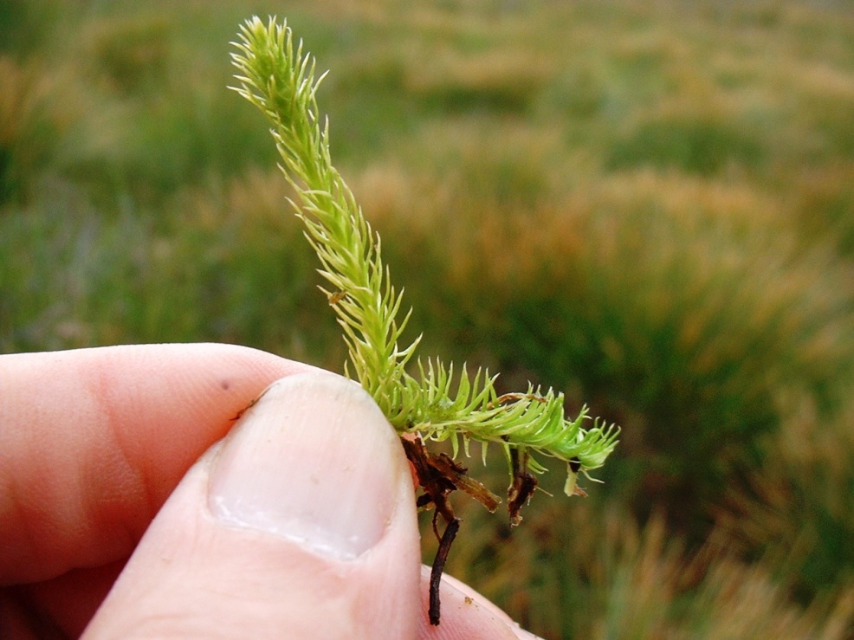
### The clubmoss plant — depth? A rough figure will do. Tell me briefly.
About 8 centimetres from the camera.

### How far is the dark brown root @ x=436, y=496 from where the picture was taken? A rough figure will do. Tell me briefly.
Roughly 8 centimetres.

